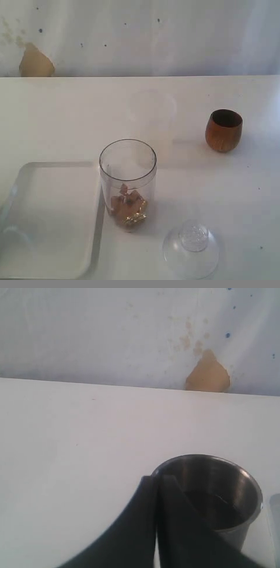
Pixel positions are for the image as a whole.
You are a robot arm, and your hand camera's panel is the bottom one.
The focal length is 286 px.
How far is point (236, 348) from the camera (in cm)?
70.8
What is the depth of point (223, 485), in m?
0.264
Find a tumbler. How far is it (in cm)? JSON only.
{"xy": [224, 492], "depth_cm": 26.5}
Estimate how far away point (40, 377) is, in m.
0.818
